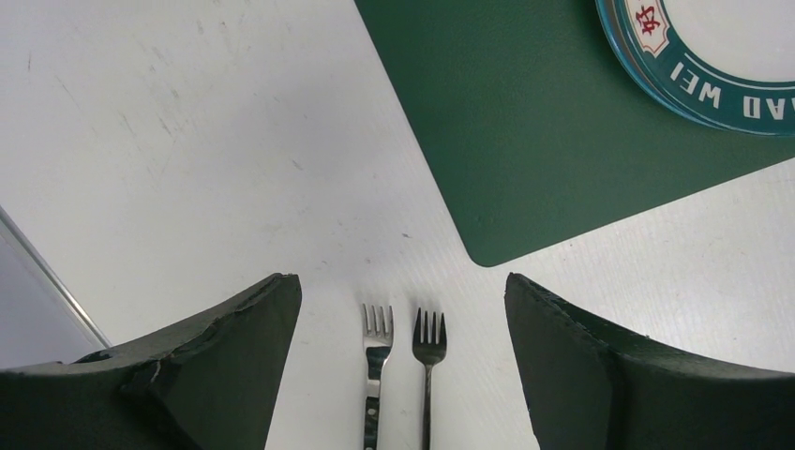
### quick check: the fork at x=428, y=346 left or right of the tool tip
Right

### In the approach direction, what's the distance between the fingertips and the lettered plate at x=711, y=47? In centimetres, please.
13 centimetres

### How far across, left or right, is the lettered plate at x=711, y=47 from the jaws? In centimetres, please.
Right by 17 centimetres

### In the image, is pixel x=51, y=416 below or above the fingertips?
Below

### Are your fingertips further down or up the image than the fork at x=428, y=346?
Up

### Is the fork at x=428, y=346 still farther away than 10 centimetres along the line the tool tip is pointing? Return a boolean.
False

